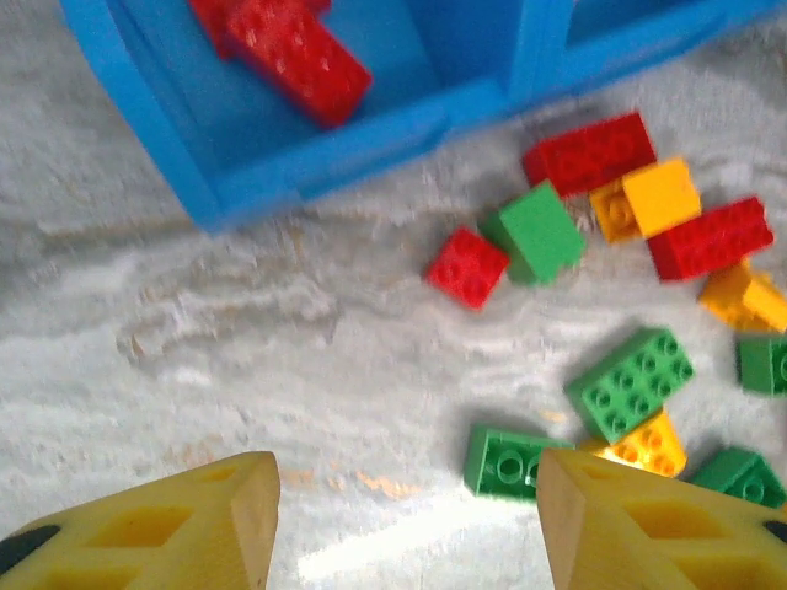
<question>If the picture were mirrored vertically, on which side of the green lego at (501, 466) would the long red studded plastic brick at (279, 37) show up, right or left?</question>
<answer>left</answer>
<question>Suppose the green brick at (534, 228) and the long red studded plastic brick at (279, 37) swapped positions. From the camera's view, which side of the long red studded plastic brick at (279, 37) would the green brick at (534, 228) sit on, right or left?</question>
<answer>left</answer>
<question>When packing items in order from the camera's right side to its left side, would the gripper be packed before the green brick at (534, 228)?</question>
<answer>no</answer>
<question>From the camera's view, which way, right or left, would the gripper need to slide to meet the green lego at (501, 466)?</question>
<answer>right</answer>
